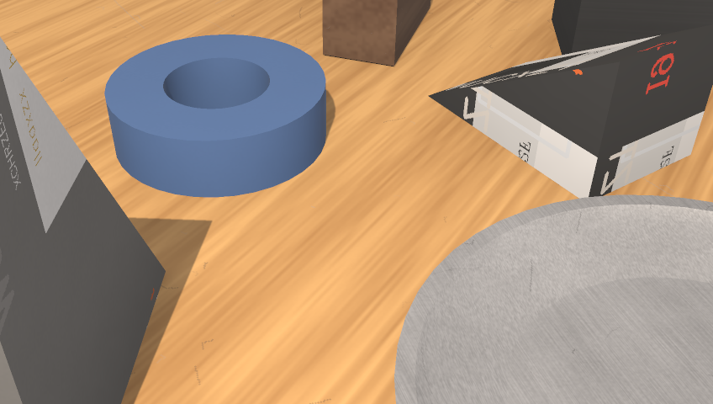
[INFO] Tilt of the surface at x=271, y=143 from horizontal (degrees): 90
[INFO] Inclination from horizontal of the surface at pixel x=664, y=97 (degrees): 90
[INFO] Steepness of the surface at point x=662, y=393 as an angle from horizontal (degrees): 0
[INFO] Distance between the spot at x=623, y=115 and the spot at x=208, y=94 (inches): 5.1
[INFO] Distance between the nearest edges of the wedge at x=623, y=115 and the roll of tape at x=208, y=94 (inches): 1.5
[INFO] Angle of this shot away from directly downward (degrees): 53
